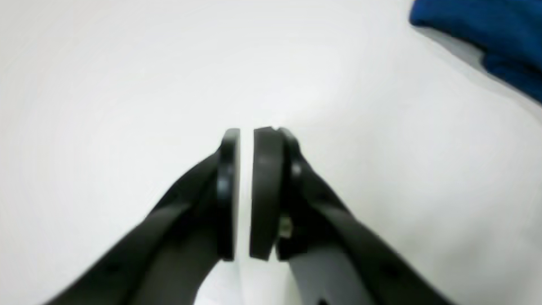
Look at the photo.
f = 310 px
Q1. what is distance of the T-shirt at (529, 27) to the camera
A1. 193 mm

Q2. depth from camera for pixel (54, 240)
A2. 170 mm

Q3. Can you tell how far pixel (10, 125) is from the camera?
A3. 188 mm

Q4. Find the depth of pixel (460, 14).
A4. 199 mm

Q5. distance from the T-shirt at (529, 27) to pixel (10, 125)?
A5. 327 mm

